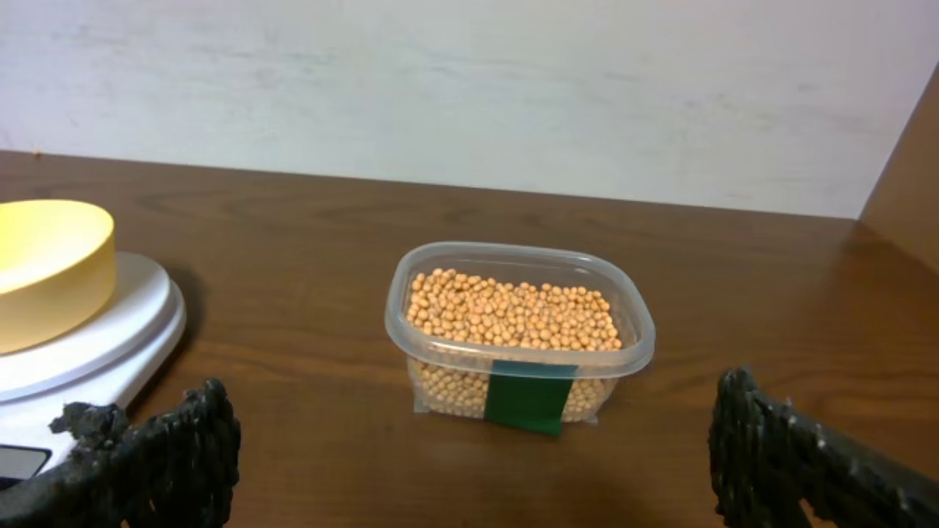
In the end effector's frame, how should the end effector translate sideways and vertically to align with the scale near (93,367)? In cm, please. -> left: 21.0, down: 9.3
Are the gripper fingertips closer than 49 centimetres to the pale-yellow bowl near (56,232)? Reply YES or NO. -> YES
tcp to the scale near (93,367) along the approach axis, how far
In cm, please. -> 14.3
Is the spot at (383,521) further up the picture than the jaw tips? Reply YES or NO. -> NO
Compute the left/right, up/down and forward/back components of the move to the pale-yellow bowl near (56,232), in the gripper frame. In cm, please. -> left: 27.6, down: 4.2, forward: 22.2
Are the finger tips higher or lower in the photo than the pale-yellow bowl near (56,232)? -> lower
